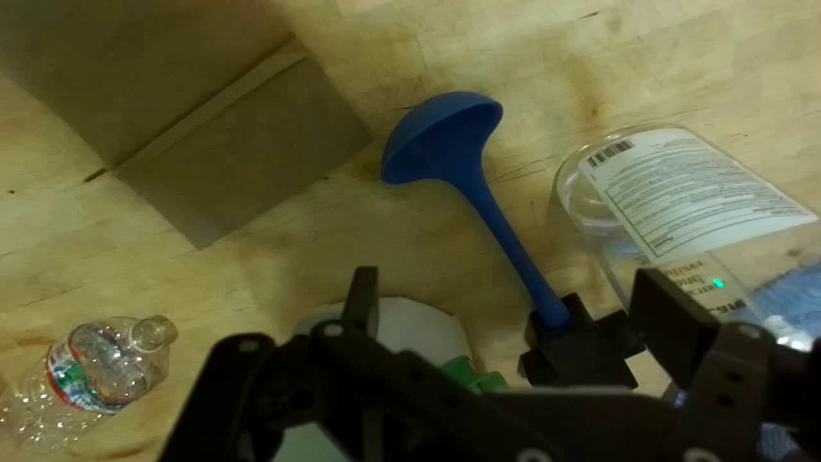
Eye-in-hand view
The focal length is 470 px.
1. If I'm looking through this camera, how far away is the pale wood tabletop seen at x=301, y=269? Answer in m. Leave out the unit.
0.384
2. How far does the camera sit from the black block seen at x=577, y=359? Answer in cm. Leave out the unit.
37.4
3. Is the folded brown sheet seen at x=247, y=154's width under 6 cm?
No.
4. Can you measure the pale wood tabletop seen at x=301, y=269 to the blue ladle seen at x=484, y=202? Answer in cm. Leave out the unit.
15.8
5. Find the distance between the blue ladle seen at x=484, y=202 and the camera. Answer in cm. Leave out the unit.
33.6
